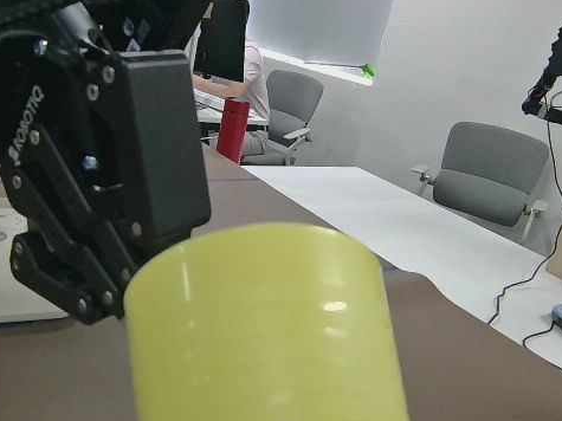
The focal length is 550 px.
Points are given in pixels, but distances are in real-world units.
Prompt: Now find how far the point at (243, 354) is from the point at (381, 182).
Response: 1.66 meters.

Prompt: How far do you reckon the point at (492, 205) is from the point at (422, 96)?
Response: 0.81 meters.

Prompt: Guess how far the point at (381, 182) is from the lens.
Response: 1.75 meters.

